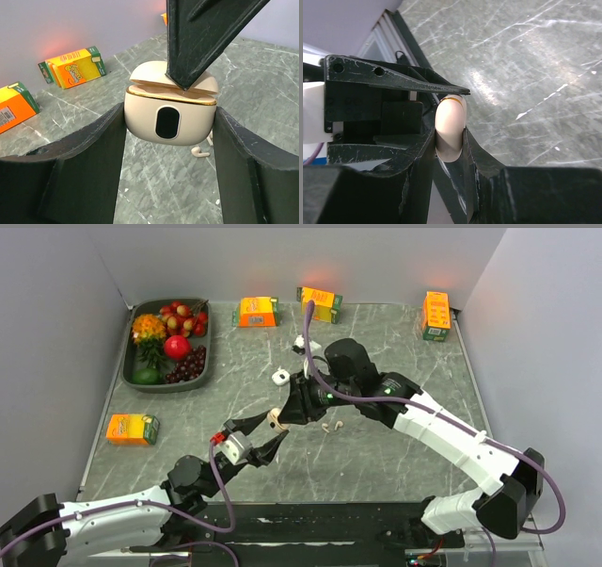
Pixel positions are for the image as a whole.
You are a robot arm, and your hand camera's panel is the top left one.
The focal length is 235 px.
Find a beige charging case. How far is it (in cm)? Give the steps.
Position in the image: (170, 112)
Edge pixels: (126, 94), (214, 113)
Span in pixels = √((214 - 126)² + (113 - 94)²) = 90 px
Real span ≈ 5.0 cm
Distance from the camera = focal length × real span / span in pixels = 235 × 5.0 / 90 = 13.1 cm
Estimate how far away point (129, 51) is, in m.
0.80
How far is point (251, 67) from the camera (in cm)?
62.5
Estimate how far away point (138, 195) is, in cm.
35.6
